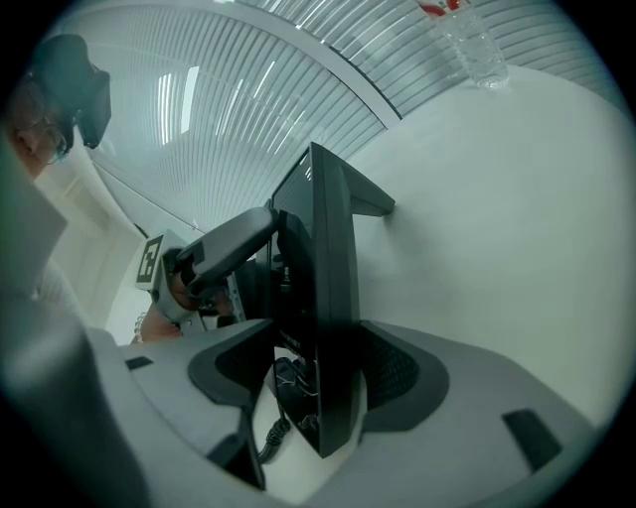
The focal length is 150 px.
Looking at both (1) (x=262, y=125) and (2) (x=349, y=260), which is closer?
(2) (x=349, y=260)

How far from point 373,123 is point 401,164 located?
17.3 cm

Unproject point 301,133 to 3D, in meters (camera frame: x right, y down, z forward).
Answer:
(-0.040, -0.287, 0.309)

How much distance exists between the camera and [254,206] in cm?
57.4

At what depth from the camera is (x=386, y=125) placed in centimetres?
22.9

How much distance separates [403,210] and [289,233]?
13.5cm

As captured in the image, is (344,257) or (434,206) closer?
(344,257)

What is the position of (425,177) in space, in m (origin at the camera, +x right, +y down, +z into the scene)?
(0.124, -0.085, 0.140)

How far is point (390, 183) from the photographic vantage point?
0.610 ft

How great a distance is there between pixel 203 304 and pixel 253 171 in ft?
1.46

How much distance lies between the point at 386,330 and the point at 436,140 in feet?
0.73

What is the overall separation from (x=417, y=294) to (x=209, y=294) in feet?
0.65

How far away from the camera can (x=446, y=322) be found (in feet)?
0.28

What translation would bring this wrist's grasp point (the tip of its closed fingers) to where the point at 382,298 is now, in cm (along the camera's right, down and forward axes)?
(7.2, -0.5, 3.6)

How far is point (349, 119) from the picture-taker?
260 millimetres

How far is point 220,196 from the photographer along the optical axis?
0.56 m

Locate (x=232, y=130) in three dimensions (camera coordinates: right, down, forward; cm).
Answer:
(-23.7, -33.4, 31.5)

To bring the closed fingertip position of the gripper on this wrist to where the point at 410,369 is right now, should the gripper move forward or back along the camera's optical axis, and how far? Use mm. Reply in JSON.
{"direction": "back", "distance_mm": 63}

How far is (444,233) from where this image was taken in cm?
11.1

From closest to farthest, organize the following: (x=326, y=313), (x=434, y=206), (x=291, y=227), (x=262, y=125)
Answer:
1. (x=326, y=313)
2. (x=291, y=227)
3. (x=434, y=206)
4. (x=262, y=125)

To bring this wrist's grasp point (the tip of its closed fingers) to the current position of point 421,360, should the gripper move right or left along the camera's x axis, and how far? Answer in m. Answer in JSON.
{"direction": "right", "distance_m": 0.046}

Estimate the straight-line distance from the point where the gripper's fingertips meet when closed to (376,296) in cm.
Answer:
8.1

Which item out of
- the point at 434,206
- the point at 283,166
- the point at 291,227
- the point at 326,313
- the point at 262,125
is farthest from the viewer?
the point at 283,166

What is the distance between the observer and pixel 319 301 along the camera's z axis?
2.93 inches

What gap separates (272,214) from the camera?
10.2cm

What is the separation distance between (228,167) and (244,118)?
7.52 inches

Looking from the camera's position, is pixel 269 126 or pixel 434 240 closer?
pixel 434 240
